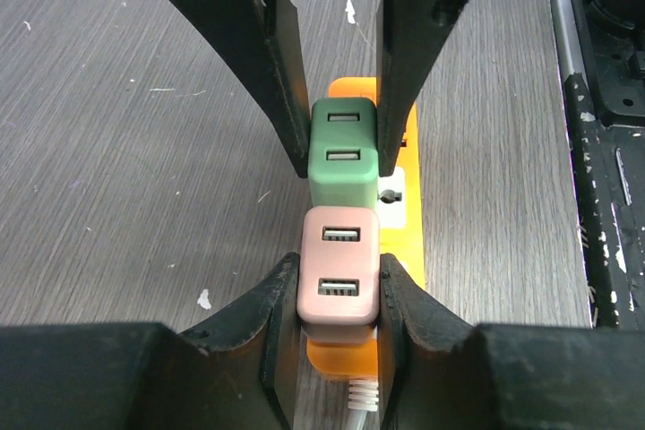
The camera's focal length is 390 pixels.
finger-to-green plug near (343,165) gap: 3.8cm
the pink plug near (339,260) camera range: 12.2cm
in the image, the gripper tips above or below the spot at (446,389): above
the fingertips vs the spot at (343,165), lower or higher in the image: lower
